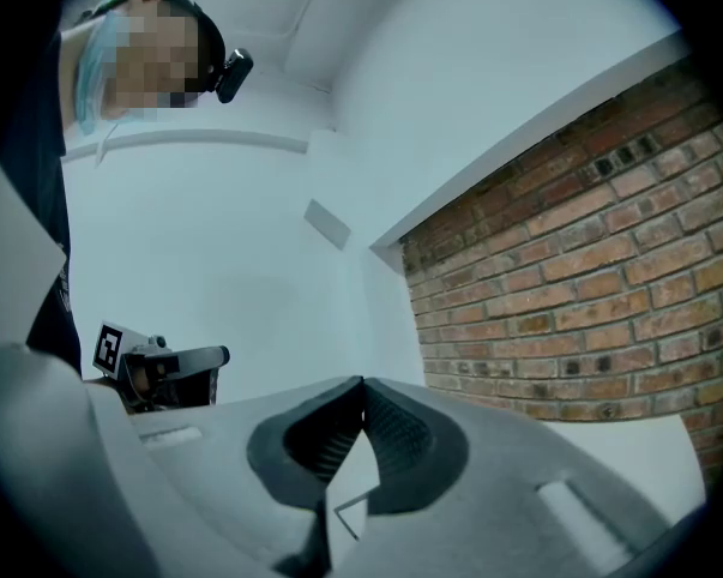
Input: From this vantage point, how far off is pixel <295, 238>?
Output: 746 millimeters
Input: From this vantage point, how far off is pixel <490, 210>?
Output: 440 millimeters
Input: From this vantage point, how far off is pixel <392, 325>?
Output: 684 millimeters
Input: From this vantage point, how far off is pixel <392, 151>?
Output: 565 millimeters
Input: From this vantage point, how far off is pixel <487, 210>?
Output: 449 millimeters
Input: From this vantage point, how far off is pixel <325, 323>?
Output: 701 millimeters
